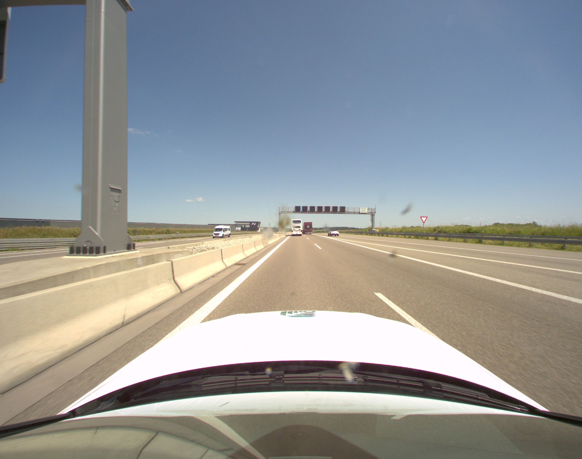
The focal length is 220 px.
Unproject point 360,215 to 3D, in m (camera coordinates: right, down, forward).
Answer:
(16.26, -3.13, 53.90)

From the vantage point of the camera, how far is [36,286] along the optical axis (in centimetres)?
298

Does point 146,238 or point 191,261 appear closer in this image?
point 191,261

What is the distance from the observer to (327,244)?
833 inches

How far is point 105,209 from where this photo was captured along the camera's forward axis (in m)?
4.68

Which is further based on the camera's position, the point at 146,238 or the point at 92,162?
the point at 146,238

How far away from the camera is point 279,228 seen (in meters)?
54.6

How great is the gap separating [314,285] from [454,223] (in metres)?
30.4

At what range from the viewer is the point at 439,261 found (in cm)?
951

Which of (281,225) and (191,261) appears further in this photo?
(281,225)

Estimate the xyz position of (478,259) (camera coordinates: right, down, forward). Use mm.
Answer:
(8097, 1388, 9625)

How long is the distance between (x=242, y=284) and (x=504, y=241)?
82.4 feet

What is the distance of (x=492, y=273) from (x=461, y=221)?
25.1 metres

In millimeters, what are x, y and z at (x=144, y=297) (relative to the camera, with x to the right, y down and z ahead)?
(-2906, 1327, 4206)

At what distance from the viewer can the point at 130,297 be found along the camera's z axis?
13.0 ft

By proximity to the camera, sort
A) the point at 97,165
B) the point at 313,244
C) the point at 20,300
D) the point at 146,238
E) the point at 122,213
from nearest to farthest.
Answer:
the point at 20,300 → the point at 97,165 → the point at 122,213 → the point at 313,244 → the point at 146,238

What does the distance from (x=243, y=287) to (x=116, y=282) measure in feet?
8.84

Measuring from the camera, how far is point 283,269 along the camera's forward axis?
8142 mm

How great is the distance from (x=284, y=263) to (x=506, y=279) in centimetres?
745

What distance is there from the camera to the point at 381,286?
554 cm

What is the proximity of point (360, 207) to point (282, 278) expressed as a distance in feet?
165

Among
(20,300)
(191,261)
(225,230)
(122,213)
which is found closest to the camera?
(20,300)

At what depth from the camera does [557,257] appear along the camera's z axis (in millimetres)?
10132
